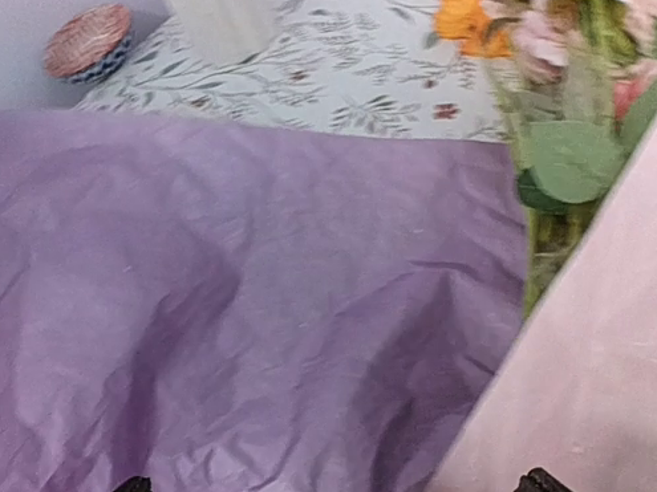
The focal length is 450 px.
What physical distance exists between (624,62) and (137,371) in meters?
0.243

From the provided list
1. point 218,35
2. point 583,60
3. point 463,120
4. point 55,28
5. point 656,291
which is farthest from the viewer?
point 55,28

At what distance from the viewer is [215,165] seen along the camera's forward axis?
0.712ft

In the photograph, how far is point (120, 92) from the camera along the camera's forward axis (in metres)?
0.427

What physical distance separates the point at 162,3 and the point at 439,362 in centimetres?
58.2

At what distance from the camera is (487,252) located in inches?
8.97

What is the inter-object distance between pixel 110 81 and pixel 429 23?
34.6 centimetres

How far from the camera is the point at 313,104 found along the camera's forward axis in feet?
1.067

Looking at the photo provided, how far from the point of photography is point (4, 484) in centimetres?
11.7

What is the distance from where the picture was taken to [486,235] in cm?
23.3

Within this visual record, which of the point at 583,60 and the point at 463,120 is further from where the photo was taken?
the point at 463,120

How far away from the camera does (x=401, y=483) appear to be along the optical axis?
17.7 cm

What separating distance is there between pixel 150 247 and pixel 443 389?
0.148 metres

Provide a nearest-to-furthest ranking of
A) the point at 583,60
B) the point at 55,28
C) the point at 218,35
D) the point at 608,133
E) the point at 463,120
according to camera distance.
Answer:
the point at 608,133
the point at 583,60
the point at 463,120
the point at 218,35
the point at 55,28

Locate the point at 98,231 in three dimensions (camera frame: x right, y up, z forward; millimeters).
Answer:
(-98, 7, 176)

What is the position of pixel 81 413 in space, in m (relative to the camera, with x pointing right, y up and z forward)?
(-0.095, -0.063, 0.147)

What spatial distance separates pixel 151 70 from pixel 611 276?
1.503ft

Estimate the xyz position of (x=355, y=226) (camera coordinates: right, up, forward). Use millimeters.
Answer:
(14, 11, 244)

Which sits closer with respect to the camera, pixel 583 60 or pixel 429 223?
pixel 583 60

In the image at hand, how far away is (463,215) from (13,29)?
0.527 meters

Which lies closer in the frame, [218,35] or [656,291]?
[656,291]

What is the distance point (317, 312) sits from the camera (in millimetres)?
224

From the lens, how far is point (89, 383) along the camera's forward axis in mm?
153
